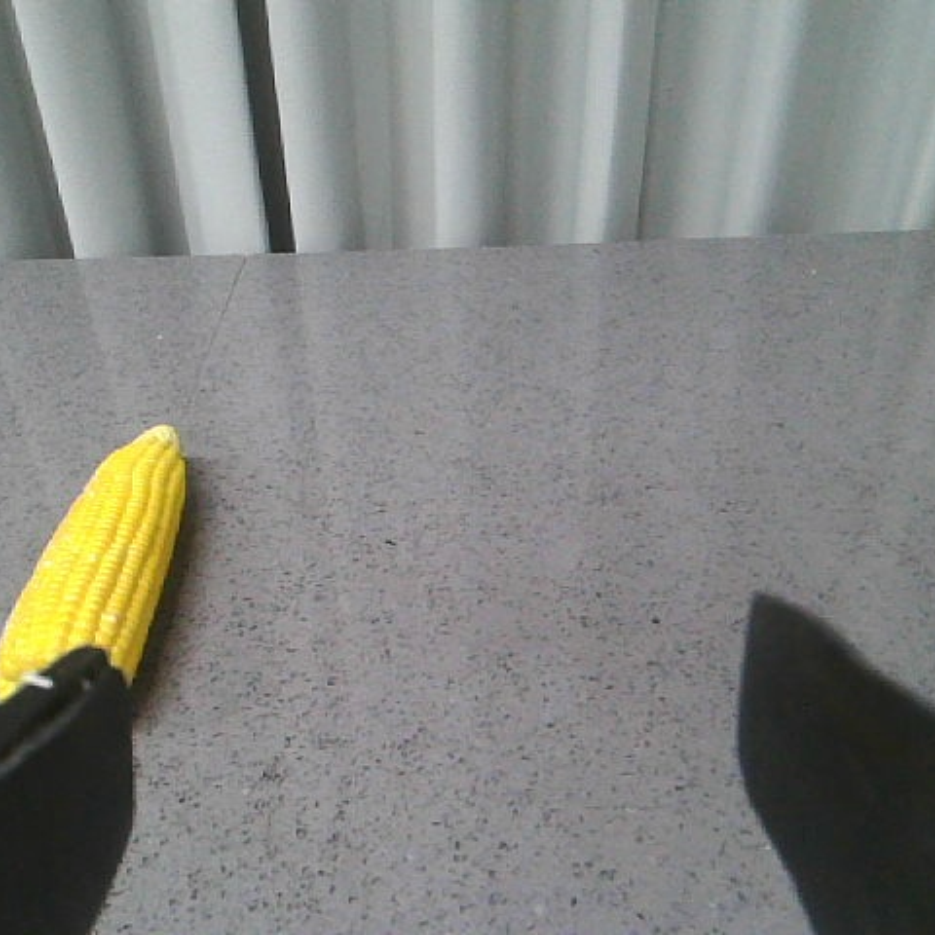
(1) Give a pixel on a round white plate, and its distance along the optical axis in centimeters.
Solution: no round white plate in view
